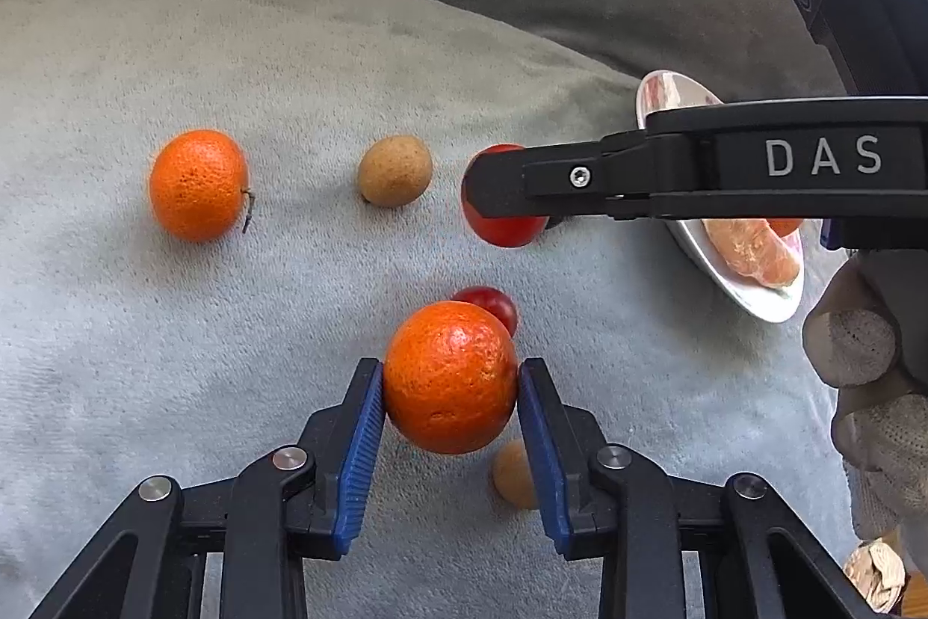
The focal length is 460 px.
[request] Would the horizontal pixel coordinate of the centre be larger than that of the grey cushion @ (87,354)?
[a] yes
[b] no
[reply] [a] yes
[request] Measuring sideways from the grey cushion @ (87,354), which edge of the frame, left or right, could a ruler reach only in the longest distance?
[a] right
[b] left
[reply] [a] right
